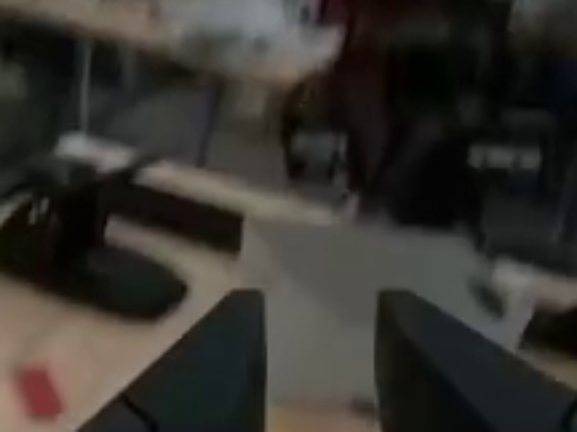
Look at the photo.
The estimated depth of point x=455, y=166 from the camera is 580 mm.
Point x=28, y=358 has a depth from the camera of 558 mm.
In this image, the depth of point x=215, y=100 is roughly 2358 mm.
Point x=426, y=324 is at a depth of 94 mm.
For point x=116, y=374 versus point x=199, y=276, the deeper object is point x=199, y=276.
